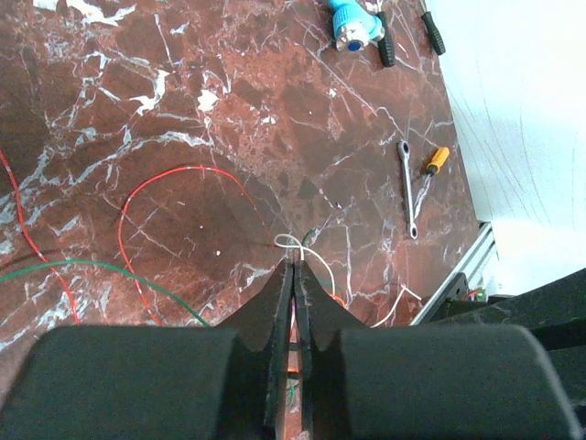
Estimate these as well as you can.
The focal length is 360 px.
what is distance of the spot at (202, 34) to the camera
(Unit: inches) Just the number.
11.4

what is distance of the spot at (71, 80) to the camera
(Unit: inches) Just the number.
8.6

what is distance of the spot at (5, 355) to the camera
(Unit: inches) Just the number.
7.3

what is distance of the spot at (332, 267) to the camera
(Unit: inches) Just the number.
14.8

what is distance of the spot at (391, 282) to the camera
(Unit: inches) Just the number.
17.9

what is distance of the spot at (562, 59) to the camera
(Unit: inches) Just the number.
22.9

